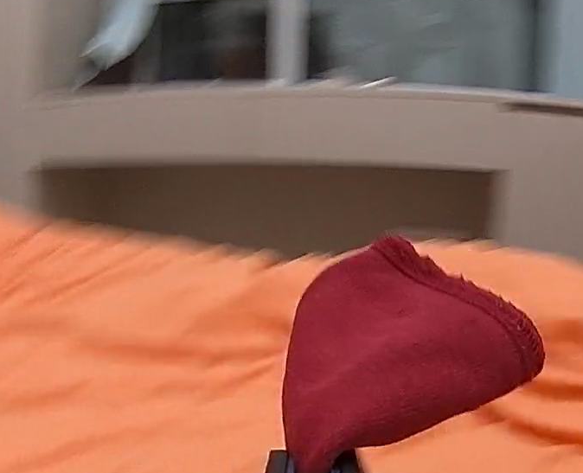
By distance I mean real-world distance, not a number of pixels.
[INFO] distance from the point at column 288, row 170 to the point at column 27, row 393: 1.24 m
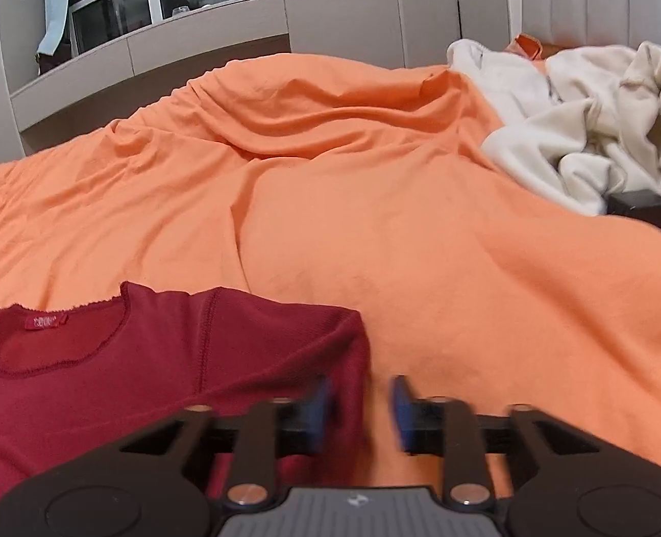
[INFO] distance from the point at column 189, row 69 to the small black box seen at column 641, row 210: 1.69 m
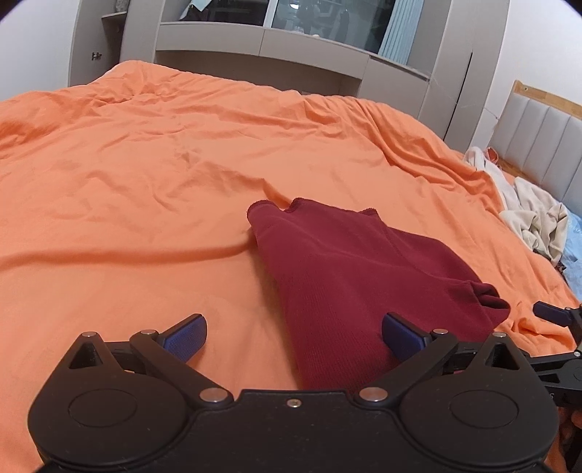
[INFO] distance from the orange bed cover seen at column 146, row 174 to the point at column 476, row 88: 2.18 m
